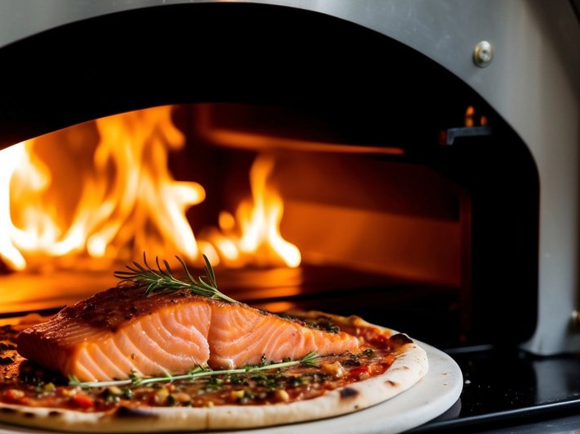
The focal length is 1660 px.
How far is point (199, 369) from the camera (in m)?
0.85
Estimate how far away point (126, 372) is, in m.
0.84
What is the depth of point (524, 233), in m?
1.01
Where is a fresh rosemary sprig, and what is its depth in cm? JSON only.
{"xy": [200, 372], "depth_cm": 84.4}
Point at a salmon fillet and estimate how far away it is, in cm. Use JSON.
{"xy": [167, 336], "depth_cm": 84.8}
